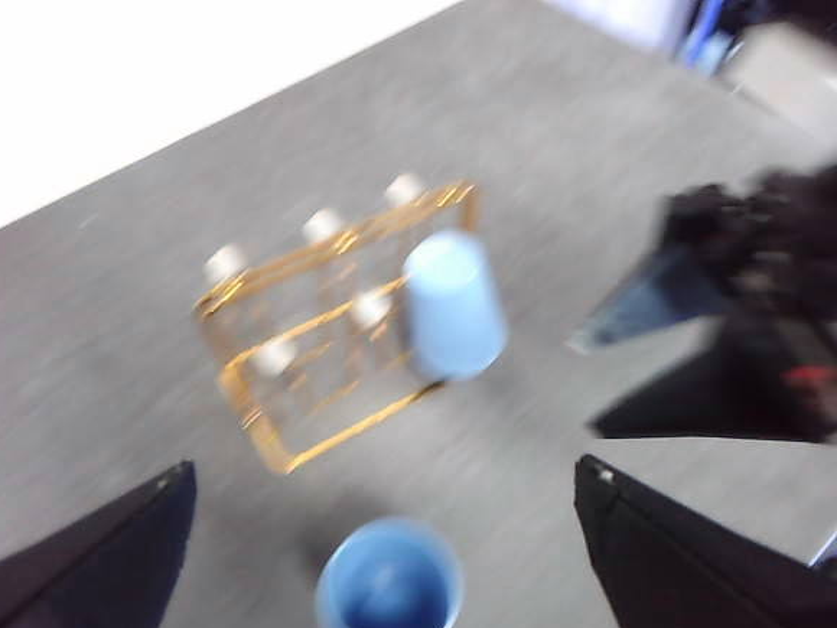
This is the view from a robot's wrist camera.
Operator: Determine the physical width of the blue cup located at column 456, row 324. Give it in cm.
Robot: Probably around 7.7 centimetres.
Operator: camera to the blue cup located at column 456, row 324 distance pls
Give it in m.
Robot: Close to 0.523 metres.
